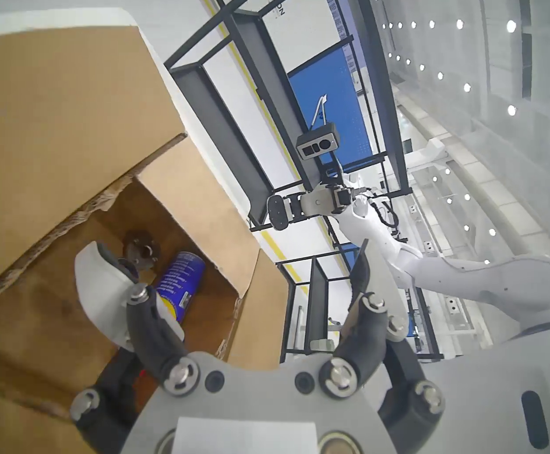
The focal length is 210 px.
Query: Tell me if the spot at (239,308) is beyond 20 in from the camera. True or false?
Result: false
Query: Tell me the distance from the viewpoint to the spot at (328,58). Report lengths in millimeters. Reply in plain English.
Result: From the lens, the spot at (328,58) is about 2266 mm away.
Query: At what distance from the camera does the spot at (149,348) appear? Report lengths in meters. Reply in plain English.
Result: The spot at (149,348) is at a depth of 0.064 m.
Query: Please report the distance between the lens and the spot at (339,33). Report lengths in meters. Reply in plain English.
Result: The camera sees the spot at (339,33) at a depth of 2.117 m.
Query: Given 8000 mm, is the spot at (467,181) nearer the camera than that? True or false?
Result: true
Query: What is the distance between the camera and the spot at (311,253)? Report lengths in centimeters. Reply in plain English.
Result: The spot at (311,253) is at a depth of 289.6 cm.
